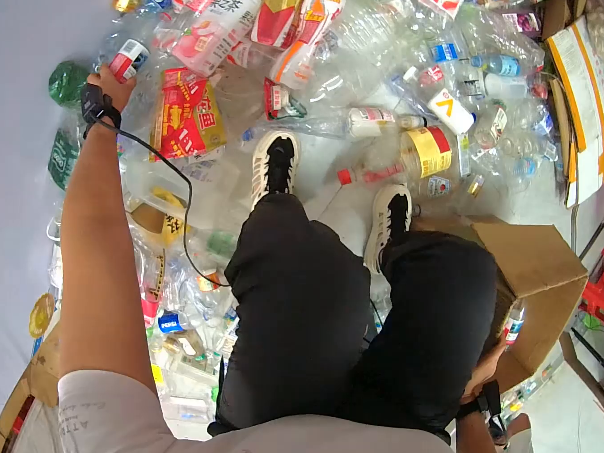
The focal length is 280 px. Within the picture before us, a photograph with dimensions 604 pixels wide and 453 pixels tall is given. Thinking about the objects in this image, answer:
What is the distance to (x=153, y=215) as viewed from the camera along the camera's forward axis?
0.543 metres

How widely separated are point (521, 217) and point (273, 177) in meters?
0.897

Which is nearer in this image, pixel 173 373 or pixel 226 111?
pixel 226 111

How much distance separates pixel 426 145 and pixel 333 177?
0.759ft

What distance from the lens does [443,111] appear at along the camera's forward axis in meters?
0.499

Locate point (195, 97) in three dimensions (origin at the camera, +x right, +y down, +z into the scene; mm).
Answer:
(-194, -234, 434)

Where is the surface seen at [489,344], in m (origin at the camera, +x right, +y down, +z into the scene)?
(0.315, 0.201, 0.352)

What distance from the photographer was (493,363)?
34.6 cm

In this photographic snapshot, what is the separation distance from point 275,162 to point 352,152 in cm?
19.6

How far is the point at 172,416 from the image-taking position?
3.071ft

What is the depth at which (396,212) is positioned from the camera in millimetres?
617

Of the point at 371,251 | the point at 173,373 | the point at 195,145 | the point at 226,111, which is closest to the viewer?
the point at 195,145

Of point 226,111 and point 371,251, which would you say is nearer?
point 226,111

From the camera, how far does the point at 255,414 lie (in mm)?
256

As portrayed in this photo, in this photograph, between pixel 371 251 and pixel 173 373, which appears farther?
pixel 173 373

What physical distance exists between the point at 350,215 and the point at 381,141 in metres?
0.203

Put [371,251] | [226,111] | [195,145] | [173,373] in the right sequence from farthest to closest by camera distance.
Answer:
[173,373], [371,251], [226,111], [195,145]

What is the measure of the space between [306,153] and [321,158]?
0.038 metres

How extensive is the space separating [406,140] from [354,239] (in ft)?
0.954

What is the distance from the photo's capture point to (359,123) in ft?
1.754

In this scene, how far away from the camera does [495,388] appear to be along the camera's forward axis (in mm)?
330

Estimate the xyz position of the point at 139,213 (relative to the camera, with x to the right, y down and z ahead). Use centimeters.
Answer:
(-35.6, -2.5, 52.7)

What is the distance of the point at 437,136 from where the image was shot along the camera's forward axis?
0.544 metres
